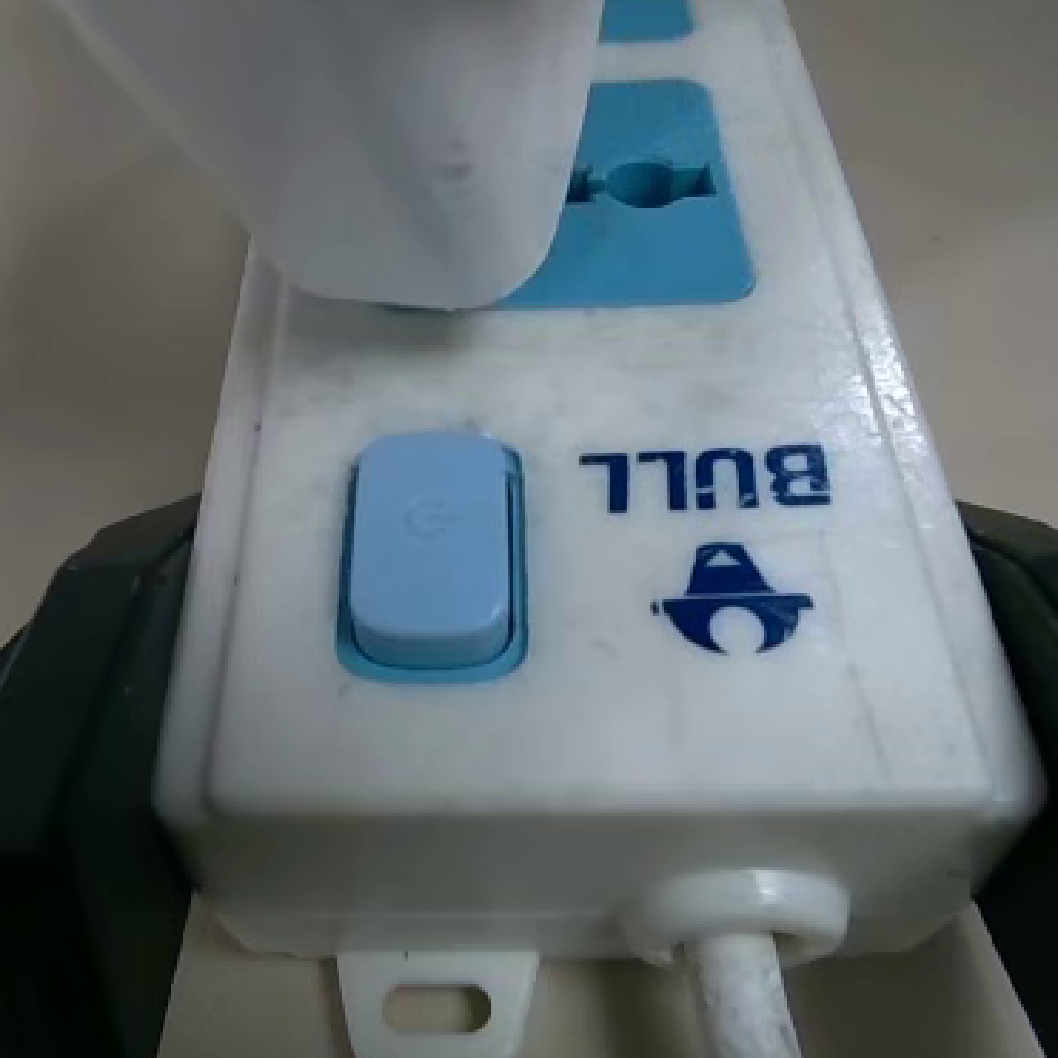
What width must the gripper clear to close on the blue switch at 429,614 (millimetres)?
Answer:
Approximately 12 mm.
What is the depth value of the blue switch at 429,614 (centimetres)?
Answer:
The camera is 7.3 cm from the blue switch at 429,614.
